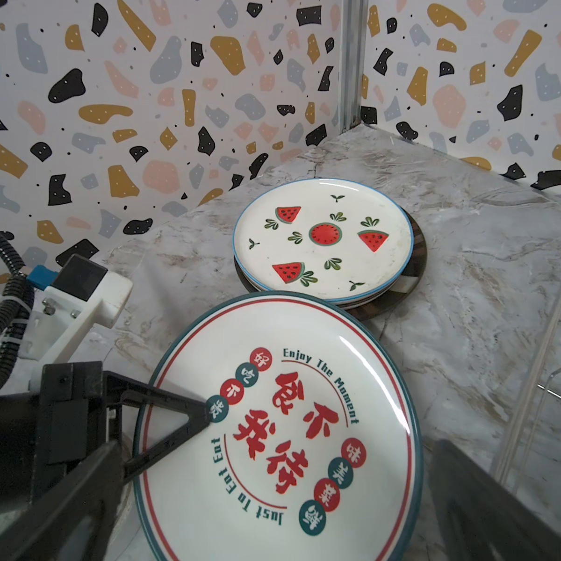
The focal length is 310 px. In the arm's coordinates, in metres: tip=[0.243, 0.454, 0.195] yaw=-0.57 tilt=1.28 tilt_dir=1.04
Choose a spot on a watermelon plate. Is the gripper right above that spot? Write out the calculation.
Watermelon plate: at (322, 237)
Going straight down, the gripper lands at: (302, 549)
Offset right in the picture ≈ 0.043 m
Offset up in the picture ≈ 0.271 m
Picture right, in the arm's axes = (cos(yaw), sin(yaw)) = (cos(-0.57), sin(-0.57)) = (0.842, -0.540)
Picture up, in the arm's axes = (-sin(yaw), cos(yaw)) = (0.540, 0.842)
Move = offset right · picture right + offset up · picture up = 0.043 · (0.842, -0.540) + 0.271 · (0.540, 0.842) = (0.183, 0.205) m
Target = tip + move = (0.243, 0.454) + (0.183, 0.205) = (0.426, 0.659) m
Length of the move = √(0.183² + 0.205²) = 0.275 m
Lined up (within 0.02 m)? 0.275 ≥ 0.02, so no
